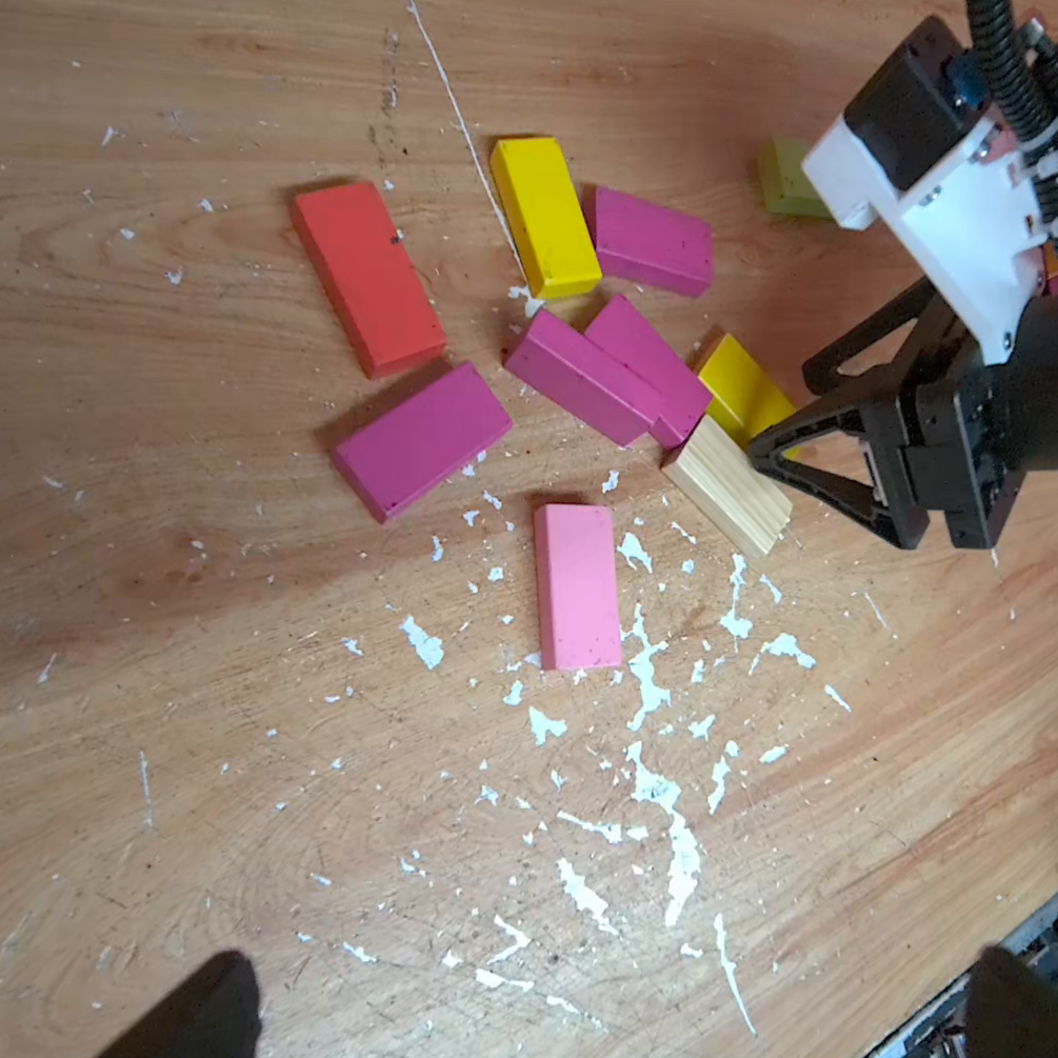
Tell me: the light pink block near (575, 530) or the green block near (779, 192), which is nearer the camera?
The light pink block
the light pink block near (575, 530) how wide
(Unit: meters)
0.031 m
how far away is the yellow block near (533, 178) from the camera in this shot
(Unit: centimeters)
28.6 cm
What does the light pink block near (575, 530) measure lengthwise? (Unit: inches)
2.3 in
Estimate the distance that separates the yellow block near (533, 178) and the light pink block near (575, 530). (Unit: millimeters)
136 mm
